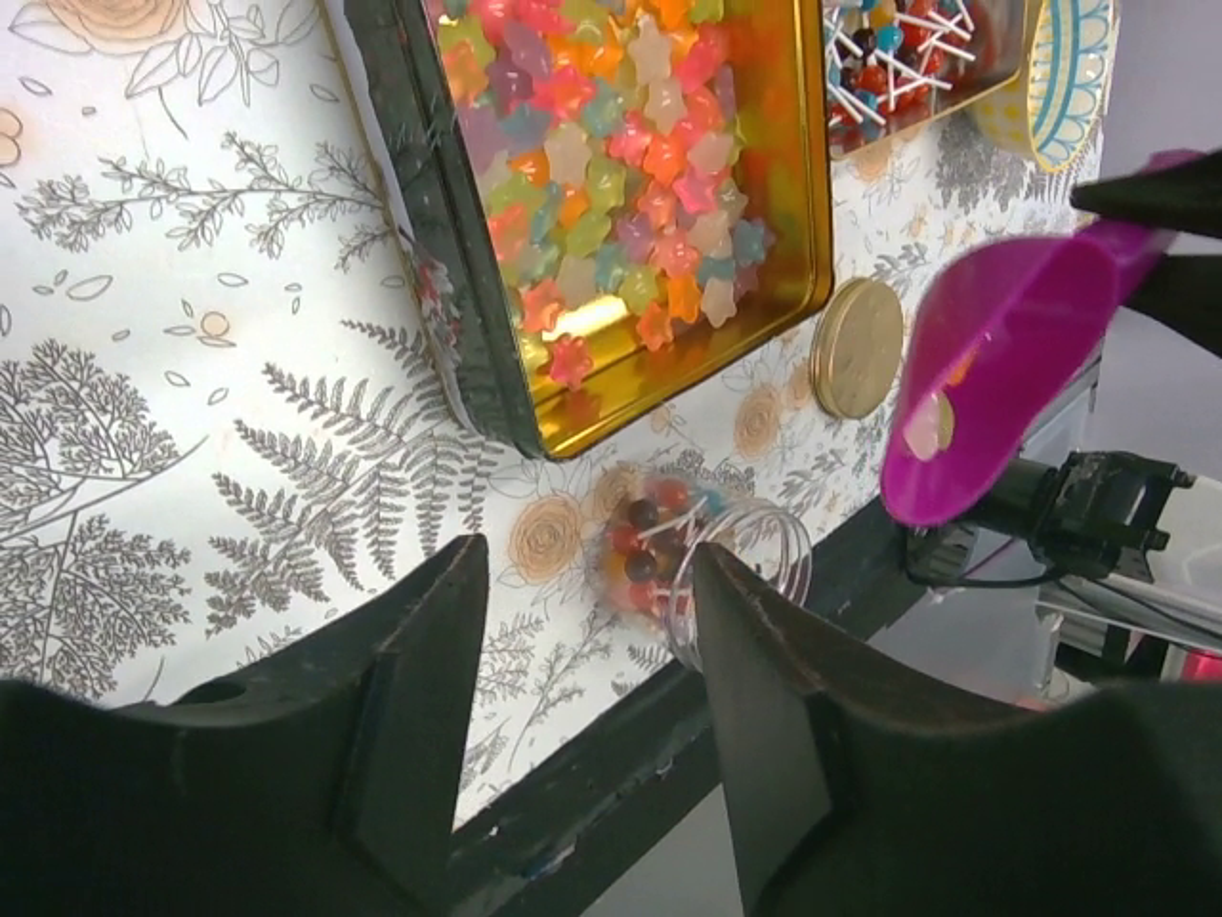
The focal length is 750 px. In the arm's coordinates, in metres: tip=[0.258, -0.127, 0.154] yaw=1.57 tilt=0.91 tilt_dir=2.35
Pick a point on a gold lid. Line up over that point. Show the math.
Gold lid: at (860, 342)
Spot straight below the gripper: (313, 429)
Error right in the image ≈ 0.318 m
Error up in the image ≈ 0.004 m
Image right, in the arm's axes = (cos(yaw), sin(yaw)) = (cos(1.57), sin(1.57)) = (0.001, 1.000)
Image up, in the arm's axes = (-sin(yaw), cos(yaw)) = (-1.000, 0.001)
Move = error right × image right + error up × image up = 0.318 × (0.001, 1.000) + 0.004 × (-1.000, 0.001) = (-0.004, 0.318) m
Target = tip + move = (0.258, -0.127) + (-0.004, 0.318) = (0.254, 0.191) m
Distance to move = √((-0.004)² + 0.318²) = 0.318 m
Lined up before the move (within 0.02 m)? 0.318 ≥ 0.02, so no
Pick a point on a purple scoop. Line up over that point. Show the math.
Purple scoop: at (1024, 325)
Spot straight below the gripper: (313, 429)
Error right in the image ≈ 0.181 m
Error up in the image ≈ 0.035 m
Image right, in the arm's axes = (cos(yaw), sin(yaw)) = (cos(1.57), sin(1.57)) = (0.001, 1.000)
Image up, in the arm's axes = (-sin(yaw), cos(yaw)) = (-1.000, 0.001)
Move = error right × image right + error up × image up = 0.181 × (0.001, 1.000) + 0.035 × (-1.000, 0.001) = (-0.035, 0.181) m
Target = tip + move = (0.258, -0.127) + (-0.035, 0.181) = (0.223, 0.054) m
Distance to move = √((-0.035)² + 0.181²) = 0.184 m
Lined up before the move (within 0.02 m)? 0.184 ≥ 0.02, so no
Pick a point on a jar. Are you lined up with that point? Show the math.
Jar: at (673, 514)
Spot straight below the gripper: (313, 429)
Error right in the image ≈ 0.152 m
Error up in the image ≈ -0.060 m
Image right, in the arm's axes = (cos(yaw), sin(yaw)) = (cos(1.57), sin(1.57)) = (0.001, 1.000)
Image up, in the arm's axes = (-sin(yaw), cos(yaw)) = (-1.000, 0.001)
Move = error right × image right + error up × image up = 0.152 × (0.001, 1.000) + (-0.060) × (-1.000, 0.001) = (0.060, 0.152) m
Target = tip + move = (0.258, -0.127) + (0.060, 0.152) = (0.318, 0.025) m
Distance to move = √(0.060² + 0.152²) = 0.163 m
Lined up (within 0.02 m)? 0.163 ≥ 0.02, so no
